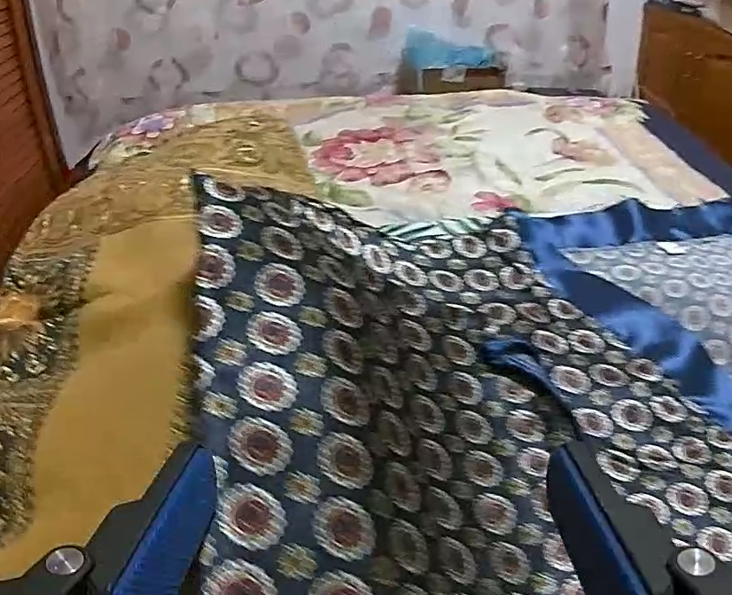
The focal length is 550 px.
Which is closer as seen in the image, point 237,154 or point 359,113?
point 237,154

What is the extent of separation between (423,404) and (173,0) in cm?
191.8

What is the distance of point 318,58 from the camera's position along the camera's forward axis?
1.830m

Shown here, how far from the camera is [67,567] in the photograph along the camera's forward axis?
0.067 meters

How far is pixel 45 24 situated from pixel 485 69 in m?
1.598

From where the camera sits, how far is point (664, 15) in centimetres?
170.4

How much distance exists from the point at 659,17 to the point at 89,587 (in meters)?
2.350

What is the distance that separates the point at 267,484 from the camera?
127 millimetres

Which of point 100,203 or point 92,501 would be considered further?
point 100,203

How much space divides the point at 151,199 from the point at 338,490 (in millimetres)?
180

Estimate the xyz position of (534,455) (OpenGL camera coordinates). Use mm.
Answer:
(65, -61, -199)

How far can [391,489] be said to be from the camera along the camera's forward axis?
14.8 cm

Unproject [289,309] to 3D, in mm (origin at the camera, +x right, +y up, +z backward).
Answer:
(-24, -4, -173)

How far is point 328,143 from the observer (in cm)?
110.7

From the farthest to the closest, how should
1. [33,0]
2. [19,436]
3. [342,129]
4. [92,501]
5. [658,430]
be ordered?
[33,0], [342,129], [658,430], [19,436], [92,501]

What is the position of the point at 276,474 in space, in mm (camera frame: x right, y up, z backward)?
(-23, -44, -130)

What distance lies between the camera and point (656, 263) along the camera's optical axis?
0.294m

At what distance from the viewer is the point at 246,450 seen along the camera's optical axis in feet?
0.431

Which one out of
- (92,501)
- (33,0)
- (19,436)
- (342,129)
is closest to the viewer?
(92,501)

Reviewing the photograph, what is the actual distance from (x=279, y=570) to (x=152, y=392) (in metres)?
0.072

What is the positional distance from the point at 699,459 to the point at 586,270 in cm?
12.8

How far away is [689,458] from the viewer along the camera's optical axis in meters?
0.189

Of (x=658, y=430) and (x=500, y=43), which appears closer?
(x=658, y=430)
